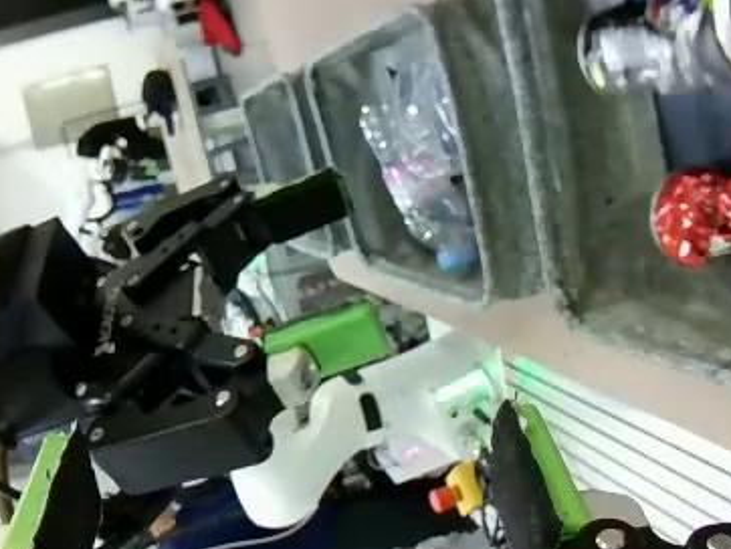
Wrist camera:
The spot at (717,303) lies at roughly 14.1in from the camera.
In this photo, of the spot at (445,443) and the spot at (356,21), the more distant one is the spot at (445,443).
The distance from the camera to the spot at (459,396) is 41.4in.
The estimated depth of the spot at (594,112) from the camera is 16.6in.
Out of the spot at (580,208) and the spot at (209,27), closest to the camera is the spot at (580,208).
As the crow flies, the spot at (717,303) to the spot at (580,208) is 4.0in.
